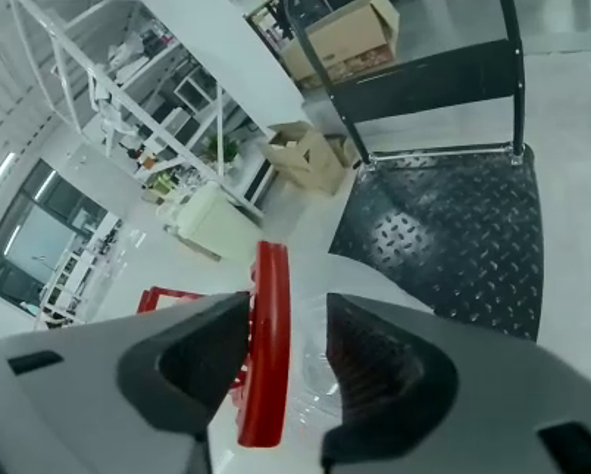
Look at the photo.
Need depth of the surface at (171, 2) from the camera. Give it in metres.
0.55 m
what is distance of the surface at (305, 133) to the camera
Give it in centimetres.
97 cm
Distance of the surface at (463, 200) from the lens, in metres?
0.55 m
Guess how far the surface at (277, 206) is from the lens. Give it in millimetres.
1343 mm
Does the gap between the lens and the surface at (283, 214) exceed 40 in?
yep
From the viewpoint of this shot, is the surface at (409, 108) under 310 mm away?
nope
